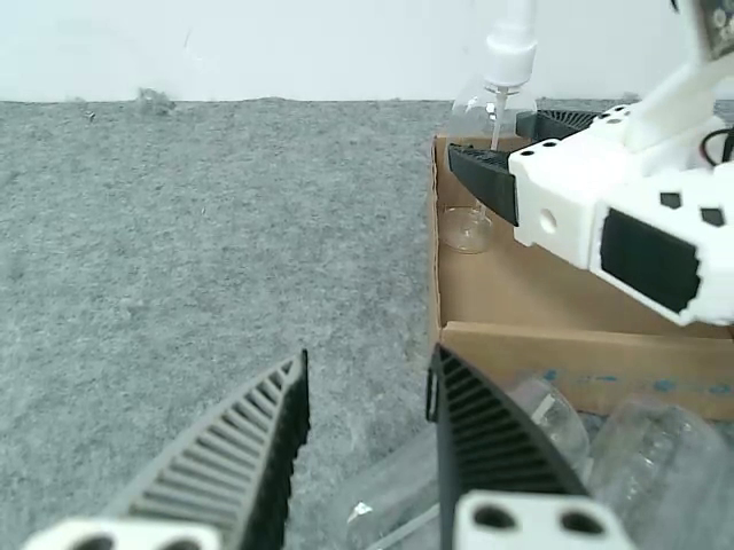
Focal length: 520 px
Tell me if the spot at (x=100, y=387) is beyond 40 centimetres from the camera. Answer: no
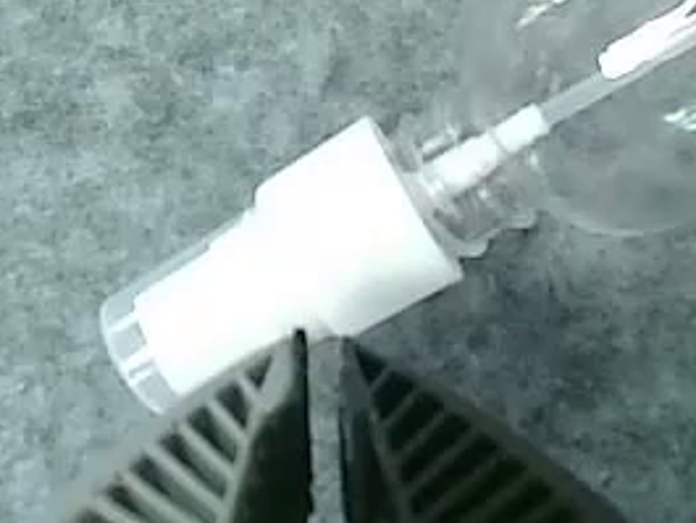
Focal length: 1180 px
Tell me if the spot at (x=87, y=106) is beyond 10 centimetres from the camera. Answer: yes
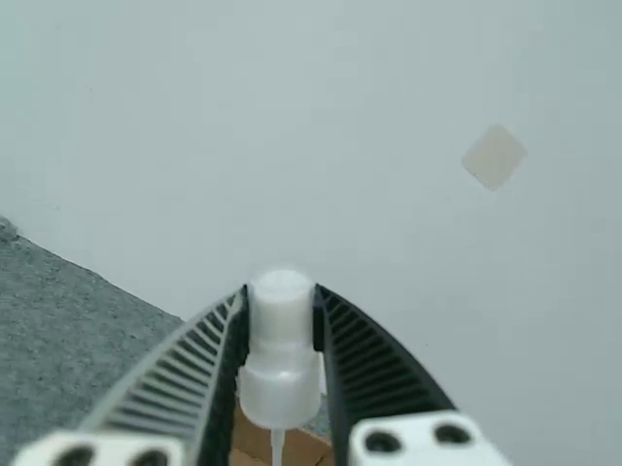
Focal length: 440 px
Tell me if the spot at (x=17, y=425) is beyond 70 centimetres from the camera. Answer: no
